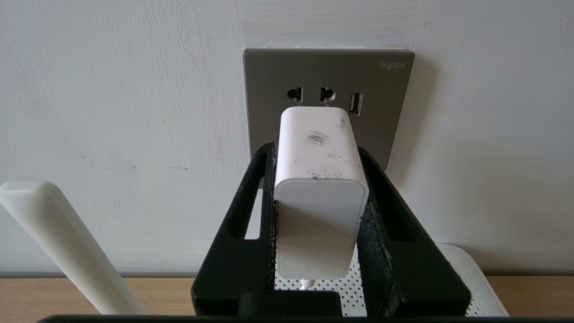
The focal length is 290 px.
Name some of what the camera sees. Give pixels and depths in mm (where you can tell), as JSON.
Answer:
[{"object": "wall socket", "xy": [328, 76], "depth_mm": 149}, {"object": "adapter", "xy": [319, 193], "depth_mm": 93}, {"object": "router", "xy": [466, 277]}]

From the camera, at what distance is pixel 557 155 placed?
183 millimetres

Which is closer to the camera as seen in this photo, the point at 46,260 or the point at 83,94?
the point at 83,94

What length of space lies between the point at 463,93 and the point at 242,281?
6.24 inches

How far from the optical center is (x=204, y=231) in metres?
0.22

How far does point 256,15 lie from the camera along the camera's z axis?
13.6 cm

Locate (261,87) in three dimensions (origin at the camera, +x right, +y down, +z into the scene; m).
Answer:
(-0.013, -0.041, 0.151)

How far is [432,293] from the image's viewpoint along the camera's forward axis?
2.51 inches

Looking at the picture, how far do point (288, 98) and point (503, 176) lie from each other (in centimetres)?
15.6

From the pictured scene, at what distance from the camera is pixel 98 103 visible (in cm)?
16.4

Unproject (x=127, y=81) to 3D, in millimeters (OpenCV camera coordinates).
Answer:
(-86, -46, 156)

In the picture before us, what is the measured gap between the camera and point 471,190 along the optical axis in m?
0.20

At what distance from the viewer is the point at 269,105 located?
157 mm

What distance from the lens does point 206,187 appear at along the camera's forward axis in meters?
0.20

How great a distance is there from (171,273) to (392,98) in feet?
0.75

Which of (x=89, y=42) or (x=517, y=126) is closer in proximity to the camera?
(x=89, y=42)

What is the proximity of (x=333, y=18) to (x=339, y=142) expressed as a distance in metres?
0.07

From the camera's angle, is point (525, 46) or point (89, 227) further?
point (89, 227)
